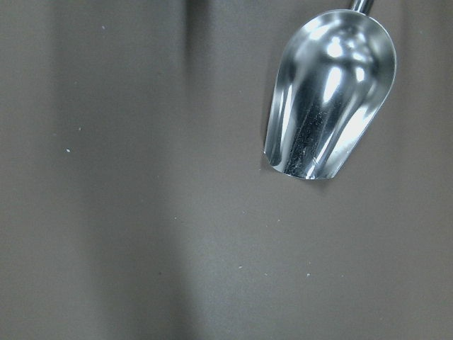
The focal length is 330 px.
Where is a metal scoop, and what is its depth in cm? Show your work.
Location: (335, 77)
Edge pixels: (277, 75), (384, 100)
Size in the image = √((384 - 277)² + (100 - 75)²) = 110 px
Physical size ≈ 9.6 cm
Depth = focal length × physical size / size in the image = 330 × 9.6 / 110 = 28.8 cm
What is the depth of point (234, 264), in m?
0.326
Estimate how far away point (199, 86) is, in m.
0.310
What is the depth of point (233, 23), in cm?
30.6
